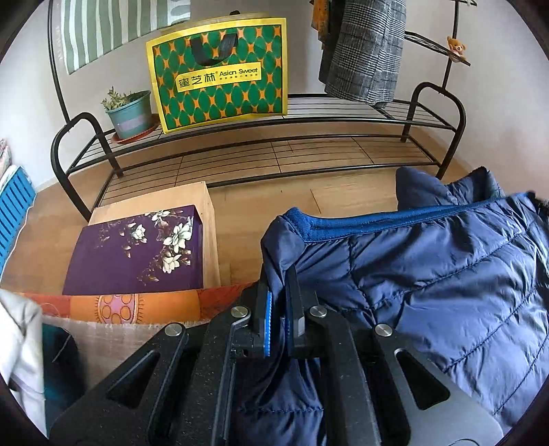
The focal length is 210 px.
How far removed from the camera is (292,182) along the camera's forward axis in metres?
0.704

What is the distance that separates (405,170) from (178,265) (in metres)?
0.339

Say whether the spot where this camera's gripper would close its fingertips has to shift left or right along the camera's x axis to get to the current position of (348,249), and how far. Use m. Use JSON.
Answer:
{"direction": "right", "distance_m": 0.051}

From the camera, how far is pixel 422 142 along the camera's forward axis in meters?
0.959

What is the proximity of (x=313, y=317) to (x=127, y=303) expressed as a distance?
0.144m

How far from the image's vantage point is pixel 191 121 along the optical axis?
46.8 centimetres

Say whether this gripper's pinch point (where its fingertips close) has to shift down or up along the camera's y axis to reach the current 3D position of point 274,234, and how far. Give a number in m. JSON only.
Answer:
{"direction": "up", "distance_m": 0.025}

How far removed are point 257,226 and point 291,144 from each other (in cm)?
43.1

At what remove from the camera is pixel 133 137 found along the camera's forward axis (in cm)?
48.8

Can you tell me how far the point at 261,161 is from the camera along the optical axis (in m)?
0.762

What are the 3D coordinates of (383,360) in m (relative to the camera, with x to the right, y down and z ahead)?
(0.035, 0.045, 0.050)

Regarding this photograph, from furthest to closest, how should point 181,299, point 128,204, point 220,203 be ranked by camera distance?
point 220,203, point 128,204, point 181,299

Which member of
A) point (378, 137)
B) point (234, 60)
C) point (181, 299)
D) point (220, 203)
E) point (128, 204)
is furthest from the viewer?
point (378, 137)

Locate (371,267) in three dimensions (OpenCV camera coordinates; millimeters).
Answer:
(68, 35, 136)

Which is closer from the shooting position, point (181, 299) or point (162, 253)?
point (181, 299)

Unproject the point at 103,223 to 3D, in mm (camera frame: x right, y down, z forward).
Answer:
(-384, 13, 359)

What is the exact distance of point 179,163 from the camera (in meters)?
0.768

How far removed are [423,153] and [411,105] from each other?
0.857ft

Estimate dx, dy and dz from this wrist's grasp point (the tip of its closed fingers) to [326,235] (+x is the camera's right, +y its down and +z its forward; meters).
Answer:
(0.033, -0.023, 0.002)

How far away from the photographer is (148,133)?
0.510 m

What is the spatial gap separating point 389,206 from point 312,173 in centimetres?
29.4

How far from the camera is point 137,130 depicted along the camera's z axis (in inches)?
19.26

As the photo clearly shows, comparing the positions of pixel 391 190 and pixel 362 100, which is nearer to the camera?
pixel 362 100

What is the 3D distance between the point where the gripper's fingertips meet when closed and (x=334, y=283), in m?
0.041

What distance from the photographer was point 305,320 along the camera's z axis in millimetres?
75

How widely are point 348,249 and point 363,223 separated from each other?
2.2 cm

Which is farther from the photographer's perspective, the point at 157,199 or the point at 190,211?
the point at 157,199
